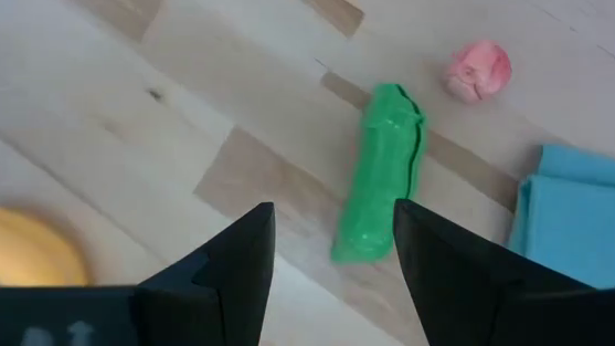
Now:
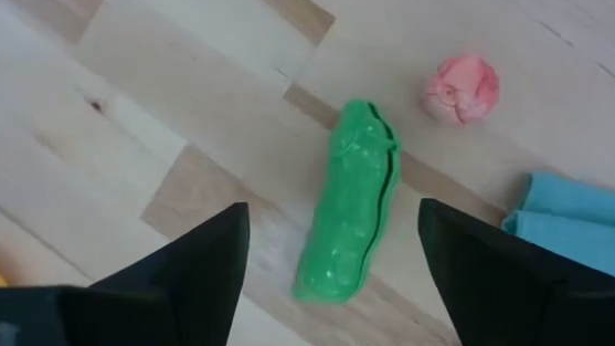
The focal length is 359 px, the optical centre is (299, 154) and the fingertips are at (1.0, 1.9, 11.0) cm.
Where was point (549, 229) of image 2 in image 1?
[558, 190]
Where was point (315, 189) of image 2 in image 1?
[350, 160]
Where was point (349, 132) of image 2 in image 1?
[379, 110]
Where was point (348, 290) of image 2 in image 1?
[382, 248]
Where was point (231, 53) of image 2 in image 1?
[274, 46]
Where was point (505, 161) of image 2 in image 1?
[518, 134]
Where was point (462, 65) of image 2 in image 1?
[478, 50]
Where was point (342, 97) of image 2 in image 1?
[373, 81]
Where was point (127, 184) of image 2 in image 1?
[181, 163]
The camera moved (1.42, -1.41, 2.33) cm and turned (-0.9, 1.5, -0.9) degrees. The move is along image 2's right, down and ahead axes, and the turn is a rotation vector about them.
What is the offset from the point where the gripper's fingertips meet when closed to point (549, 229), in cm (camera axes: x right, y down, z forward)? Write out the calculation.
Match in image 1: (558, 190)
Lens distortion: small
Without the rotation = (558, 190) rotated by (0.9, -1.5, 0.9) degrees = (543, 188)
Disparity in y = 188 - 229 = -41 px
Pixels from centre = 188 - 154 = 34 px
Depth = (focal length * move down - pixels from centre * move ahead) / disparity = (359 * (-1.41) - 34 * 2.33) / (-41) = (-506.19 - 79.22) / (-41) = -585.41 / (-41) = 14.3 cm
Right of the camera = (x - centre x) * depth / focal length = (549 - 299) * 14.3 / 359 = 10.0 cm
Down from the camera = (y - centre y) * depth / focal length = (229 - 154) * 14.3 / 359 = 3.0 cm
From the fingertips = (right, down, depth) - fingertips = (10.0, 3.0, 14.3) - (1.0, 1.9, 11.0) = (9.0, 1.1, 3.3) cm
If I closed now, would that point be between the fingertips? no
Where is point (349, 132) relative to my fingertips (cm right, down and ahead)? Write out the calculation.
Match in image 1: (379, 110)
Lens distortion: small
Without the rotation = (379, 110) rotated by (0.9, -1.5, 0.9) degrees = (370, 106)
Disparity in y = 106 - 132 = -26 px
Pixels from centre = 106 - 154 = -48 px
Depth = (focal length * move down - pixels from centre * move ahead) / disparity = (359 * (-1.41) - (-48) * 2.33) / (-26) = (-506.19 - (-111.84)) / (-26) = -394.35 / (-26) = 15.2 cm
Right of the camera = (x - centre x) * depth / focal length = (349 - 299) * 15.2 / 359 = 2.1 cm
Down from the camera = (y - centre y) * depth / focal length = (132 - 154) * 15.2 / 359 = -0.9 cm
From the fingertips = (right, down, depth) - fingertips = (2.1, -0.9, 15.2) - (1.0, 1.9, 11.0) = (1.1, -2.8, 4.2) cm
If I closed now, would that point be between the fingertips? no
